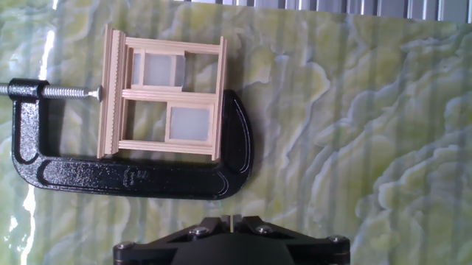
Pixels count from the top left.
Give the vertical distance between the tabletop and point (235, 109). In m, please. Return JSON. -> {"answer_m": 0.024}
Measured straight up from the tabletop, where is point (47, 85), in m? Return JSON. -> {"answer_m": 0.020}
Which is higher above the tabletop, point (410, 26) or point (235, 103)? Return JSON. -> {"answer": "point (235, 103)"}
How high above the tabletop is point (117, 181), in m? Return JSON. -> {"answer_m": 0.019}
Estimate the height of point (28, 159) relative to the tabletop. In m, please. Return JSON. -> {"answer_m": 0.020}
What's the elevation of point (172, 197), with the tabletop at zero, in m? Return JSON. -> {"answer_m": 0.016}
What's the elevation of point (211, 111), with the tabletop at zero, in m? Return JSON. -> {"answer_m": 0.019}
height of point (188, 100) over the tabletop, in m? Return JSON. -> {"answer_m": 0.020}
